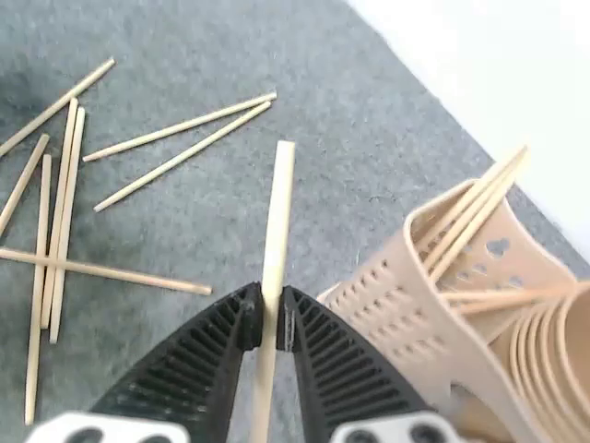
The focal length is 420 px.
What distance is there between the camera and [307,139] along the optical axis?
41.1 cm

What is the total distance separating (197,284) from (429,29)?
35.8 centimetres

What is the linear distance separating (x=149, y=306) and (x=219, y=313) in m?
0.214

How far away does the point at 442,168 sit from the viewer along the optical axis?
0.442 metres

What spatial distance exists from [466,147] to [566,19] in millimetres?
148

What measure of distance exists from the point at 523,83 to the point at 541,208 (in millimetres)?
138

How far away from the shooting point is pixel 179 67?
41.1 cm

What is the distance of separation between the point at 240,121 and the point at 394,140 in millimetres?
163

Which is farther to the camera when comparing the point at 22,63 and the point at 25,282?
the point at 22,63

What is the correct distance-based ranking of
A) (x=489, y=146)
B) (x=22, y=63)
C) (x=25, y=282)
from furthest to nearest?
(x=489, y=146)
(x=22, y=63)
(x=25, y=282)

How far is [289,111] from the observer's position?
1.384ft

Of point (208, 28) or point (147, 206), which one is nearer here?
point (147, 206)

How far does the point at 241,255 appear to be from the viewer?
0.341 meters

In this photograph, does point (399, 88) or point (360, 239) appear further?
point (399, 88)

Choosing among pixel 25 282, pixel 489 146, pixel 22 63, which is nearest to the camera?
pixel 25 282

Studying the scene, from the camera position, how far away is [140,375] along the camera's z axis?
87mm

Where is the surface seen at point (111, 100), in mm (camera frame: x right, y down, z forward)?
(-160, -105, 375)

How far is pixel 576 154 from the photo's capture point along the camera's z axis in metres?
0.411

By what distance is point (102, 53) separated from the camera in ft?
1.296

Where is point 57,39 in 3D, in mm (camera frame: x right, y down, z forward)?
(-217, -166, 390)

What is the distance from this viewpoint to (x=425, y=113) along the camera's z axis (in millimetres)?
471

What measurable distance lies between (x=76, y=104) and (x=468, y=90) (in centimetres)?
38.8

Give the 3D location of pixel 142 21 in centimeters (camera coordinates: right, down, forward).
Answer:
(-15.0, -19.8, 42.5)
